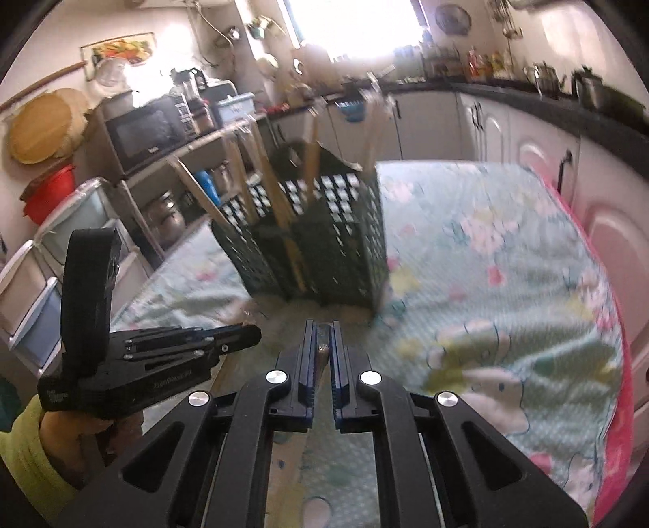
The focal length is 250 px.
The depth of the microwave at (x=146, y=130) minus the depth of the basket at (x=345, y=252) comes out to 53 cm.
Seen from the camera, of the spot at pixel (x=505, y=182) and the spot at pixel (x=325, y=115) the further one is the spot at pixel (x=325, y=115).
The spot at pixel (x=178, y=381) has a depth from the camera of 11 cm.
